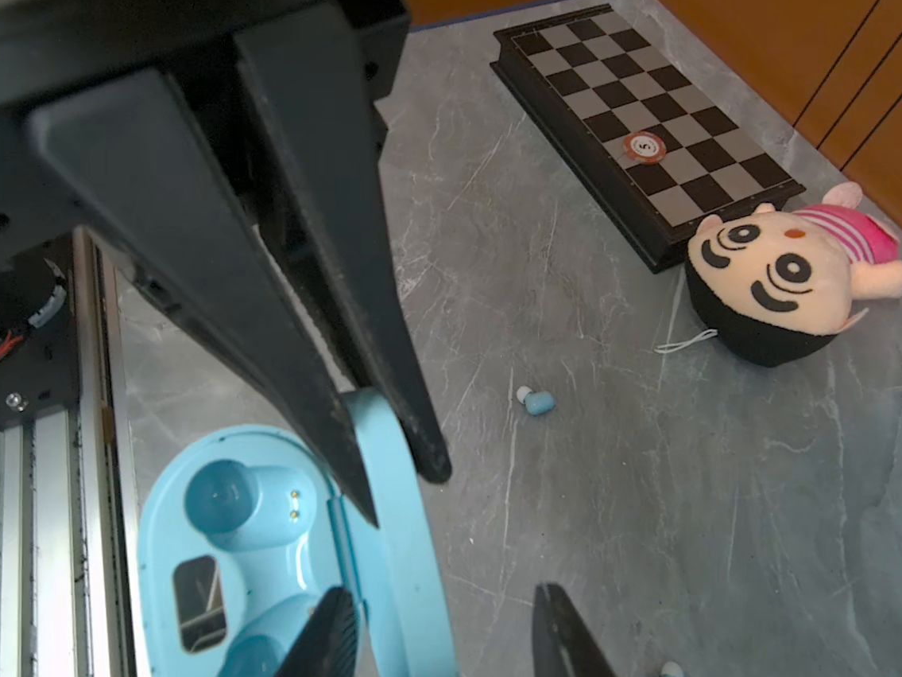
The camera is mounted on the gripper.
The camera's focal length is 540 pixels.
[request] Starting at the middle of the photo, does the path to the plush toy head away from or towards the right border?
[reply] Towards
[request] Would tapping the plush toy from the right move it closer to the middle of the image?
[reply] Yes
